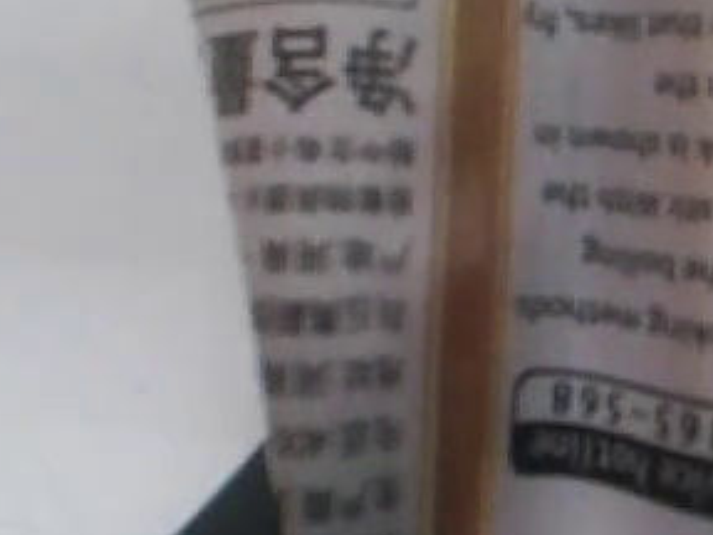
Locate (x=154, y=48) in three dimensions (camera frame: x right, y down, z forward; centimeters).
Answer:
(-2.7, -3.0, 16.6)

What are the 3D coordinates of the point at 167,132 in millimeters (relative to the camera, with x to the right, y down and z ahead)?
(-25, -18, 167)

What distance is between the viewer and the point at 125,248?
0.559ft

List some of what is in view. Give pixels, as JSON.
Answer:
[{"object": "noodle packs", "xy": [639, 97]}]

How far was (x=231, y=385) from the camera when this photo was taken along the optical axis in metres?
0.168

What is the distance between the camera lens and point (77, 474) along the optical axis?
17.5cm

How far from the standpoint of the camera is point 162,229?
0.554ft

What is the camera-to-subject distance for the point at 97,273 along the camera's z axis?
0.172 metres

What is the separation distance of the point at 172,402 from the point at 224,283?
1.8 cm

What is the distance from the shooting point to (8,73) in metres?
0.172

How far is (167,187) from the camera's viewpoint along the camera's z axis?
6.61 inches

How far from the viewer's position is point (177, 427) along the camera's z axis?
17.1 cm
